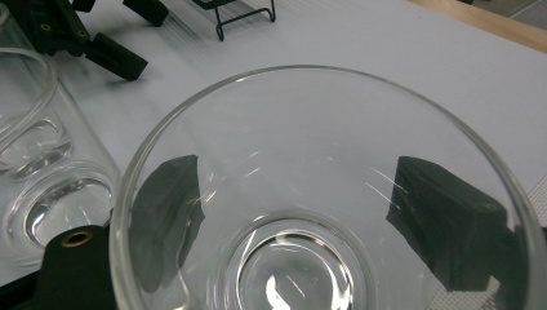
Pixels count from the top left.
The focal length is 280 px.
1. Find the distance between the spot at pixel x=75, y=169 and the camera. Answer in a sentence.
Seen from the camera, the spot at pixel x=75, y=169 lies at a depth of 6.8 in.
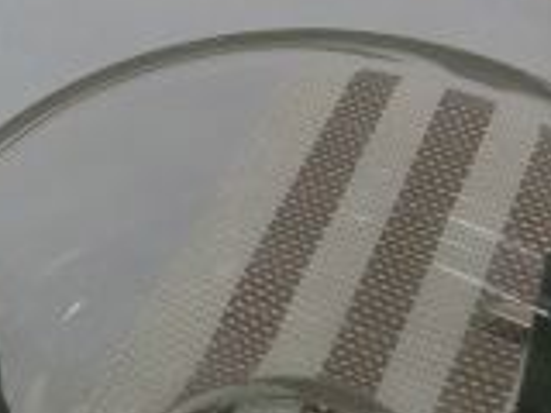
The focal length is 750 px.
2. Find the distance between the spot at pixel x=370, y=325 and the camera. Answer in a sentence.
Seen from the camera, the spot at pixel x=370, y=325 lies at a depth of 5.8 in.
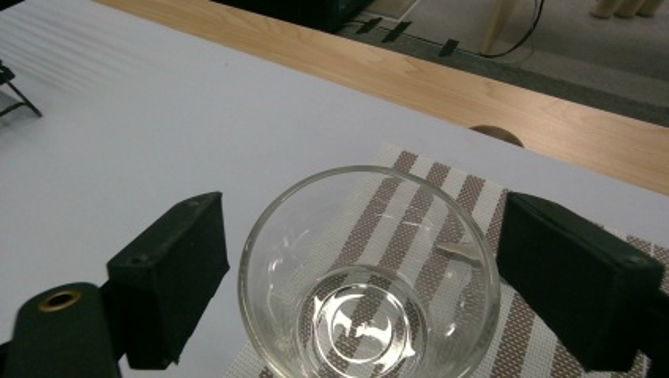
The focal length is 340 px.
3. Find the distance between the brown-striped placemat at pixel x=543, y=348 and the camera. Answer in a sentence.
Seen from the camera, the brown-striped placemat at pixel x=543, y=348 lies at a depth of 6.2 in.
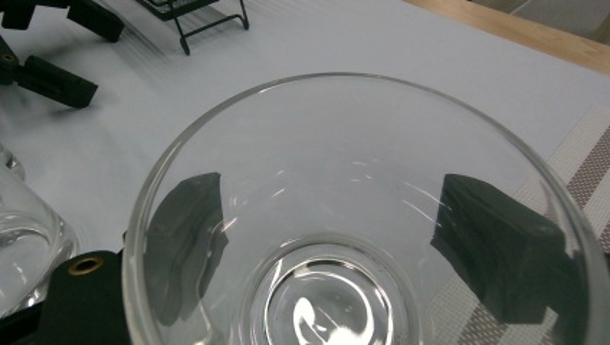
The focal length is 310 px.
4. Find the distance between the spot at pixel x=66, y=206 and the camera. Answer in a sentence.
Seen from the camera, the spot at pixel x=66, y=206 lies at a depth of 7.0 in.
